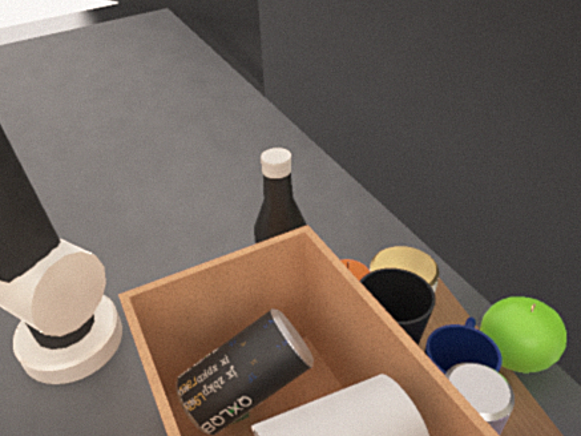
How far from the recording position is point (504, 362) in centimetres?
54.9

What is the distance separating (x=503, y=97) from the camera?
99.8cm

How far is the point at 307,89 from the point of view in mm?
1735

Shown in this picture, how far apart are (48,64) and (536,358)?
4.593 feet

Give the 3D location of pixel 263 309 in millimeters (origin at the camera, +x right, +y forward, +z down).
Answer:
(-30, 546, 100)

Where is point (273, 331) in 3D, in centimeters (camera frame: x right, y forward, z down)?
(-1.6, 44.8, 10.3)

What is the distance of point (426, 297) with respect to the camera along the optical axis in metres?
0.530

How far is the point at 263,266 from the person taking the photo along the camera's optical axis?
1.669 feet

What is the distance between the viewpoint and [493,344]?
503 mm

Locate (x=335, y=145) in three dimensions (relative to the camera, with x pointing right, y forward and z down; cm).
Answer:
(14.2, 167.1, -23.3)

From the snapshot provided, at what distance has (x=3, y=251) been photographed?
1.520ft

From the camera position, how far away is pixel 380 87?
1345 millimetres

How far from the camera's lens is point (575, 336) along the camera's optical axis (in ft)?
3.307

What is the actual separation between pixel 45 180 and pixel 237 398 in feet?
2.221
